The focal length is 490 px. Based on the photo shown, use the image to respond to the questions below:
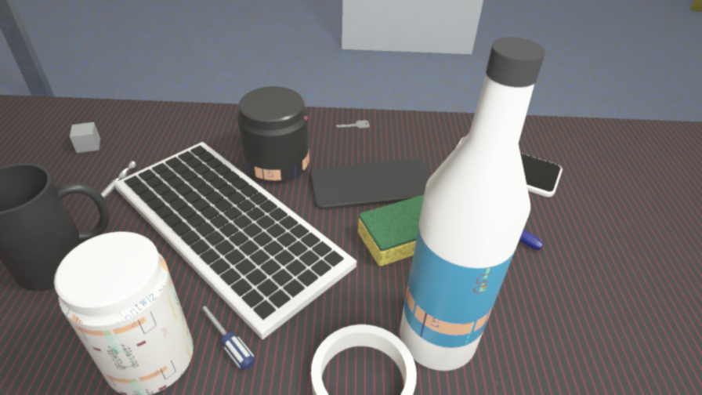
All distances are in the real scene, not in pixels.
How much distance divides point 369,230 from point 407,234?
0.043m

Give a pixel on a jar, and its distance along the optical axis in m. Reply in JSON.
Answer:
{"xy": [125, 312], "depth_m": 0.352}

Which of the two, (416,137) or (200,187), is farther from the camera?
(416,137)

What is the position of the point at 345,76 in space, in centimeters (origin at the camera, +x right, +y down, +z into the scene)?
(-2.5, -52.5, 210.9)

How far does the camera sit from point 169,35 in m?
2.348

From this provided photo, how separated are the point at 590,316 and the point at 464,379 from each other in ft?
0.526

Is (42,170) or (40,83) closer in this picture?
(42,170)

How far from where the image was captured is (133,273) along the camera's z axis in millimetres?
358

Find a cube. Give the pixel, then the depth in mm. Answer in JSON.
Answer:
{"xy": [85, 137], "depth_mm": 664}

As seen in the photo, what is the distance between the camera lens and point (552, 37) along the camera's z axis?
2481 mm

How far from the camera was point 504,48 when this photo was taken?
0.914 feet

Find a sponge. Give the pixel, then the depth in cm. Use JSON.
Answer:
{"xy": [391, 230], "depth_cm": 54.3}

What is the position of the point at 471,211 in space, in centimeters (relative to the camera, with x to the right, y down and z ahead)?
(8.1, 1.0, 32.6)

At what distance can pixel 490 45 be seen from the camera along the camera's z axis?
238.9 centimetres

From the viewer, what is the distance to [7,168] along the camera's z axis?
18.90 inches

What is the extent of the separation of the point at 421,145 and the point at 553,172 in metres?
0.185

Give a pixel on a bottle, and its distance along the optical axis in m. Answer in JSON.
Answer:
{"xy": [472, 217], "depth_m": 0.327}

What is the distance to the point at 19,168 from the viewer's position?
0.484 m

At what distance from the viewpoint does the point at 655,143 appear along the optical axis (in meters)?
0.740

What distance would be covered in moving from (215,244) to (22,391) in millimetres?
214
